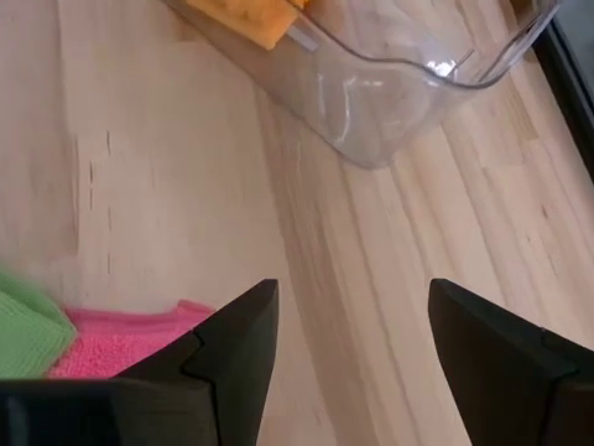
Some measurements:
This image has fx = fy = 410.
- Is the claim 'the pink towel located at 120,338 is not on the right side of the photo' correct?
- yes
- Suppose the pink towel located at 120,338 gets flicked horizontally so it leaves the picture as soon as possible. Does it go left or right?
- left
